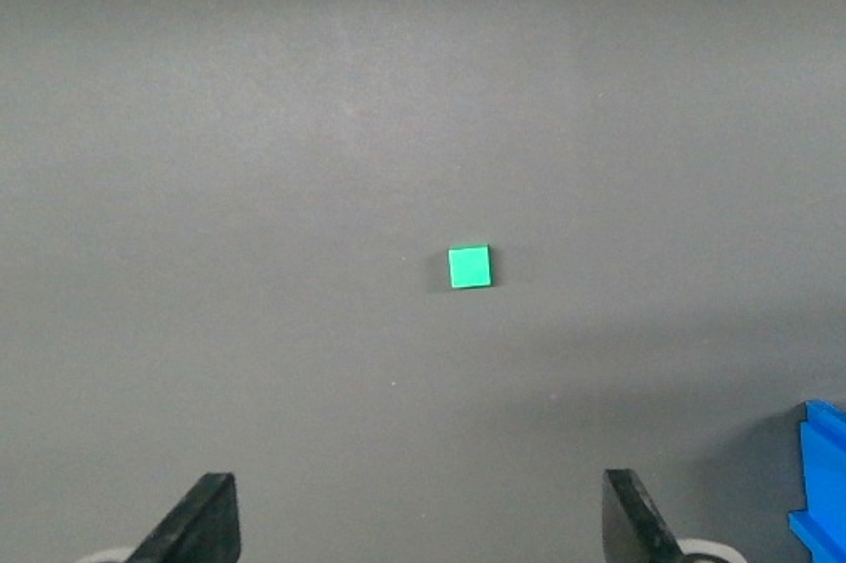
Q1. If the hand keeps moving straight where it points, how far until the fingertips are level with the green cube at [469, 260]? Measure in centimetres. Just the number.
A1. 42.2

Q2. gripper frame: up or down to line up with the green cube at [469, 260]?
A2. up

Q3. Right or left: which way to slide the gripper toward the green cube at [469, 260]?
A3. right

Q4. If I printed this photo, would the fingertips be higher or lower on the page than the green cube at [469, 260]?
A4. lower

